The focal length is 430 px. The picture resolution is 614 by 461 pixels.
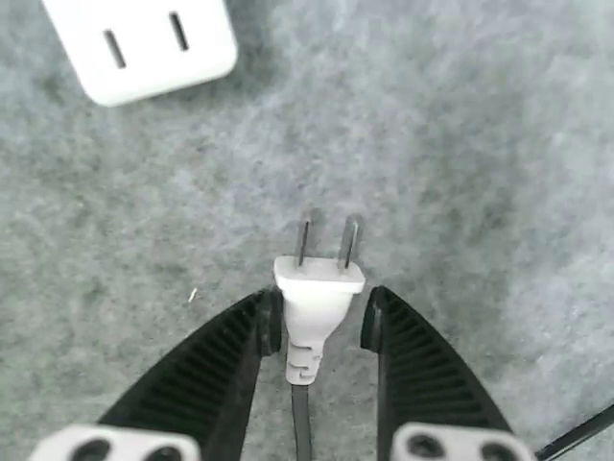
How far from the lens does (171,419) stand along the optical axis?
0.263ft

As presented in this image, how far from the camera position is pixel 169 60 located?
0.086 metres

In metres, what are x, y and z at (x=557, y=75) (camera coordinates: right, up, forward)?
(0.064, 0.041, 0.115)

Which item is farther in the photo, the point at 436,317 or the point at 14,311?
the point at 436,317

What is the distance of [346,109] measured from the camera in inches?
4.40

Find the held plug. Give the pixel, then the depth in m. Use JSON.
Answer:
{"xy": [318, 285], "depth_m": 0.116}

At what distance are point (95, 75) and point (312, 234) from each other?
0.217ft

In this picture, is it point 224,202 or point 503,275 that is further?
point 503,275

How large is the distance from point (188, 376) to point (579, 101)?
0.122 metres

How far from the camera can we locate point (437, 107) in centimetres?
11.4

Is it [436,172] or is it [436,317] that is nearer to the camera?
[436,172]

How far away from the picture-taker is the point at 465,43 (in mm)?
109

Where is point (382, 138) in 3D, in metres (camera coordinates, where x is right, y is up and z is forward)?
(0.018, 0.025, 0.116)

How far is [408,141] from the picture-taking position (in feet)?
0.385

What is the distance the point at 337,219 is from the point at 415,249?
27 millimetres

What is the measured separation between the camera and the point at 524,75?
114 millimetres

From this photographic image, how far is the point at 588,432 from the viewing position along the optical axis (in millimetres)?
176

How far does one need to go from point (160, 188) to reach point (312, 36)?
5.4 centimetres
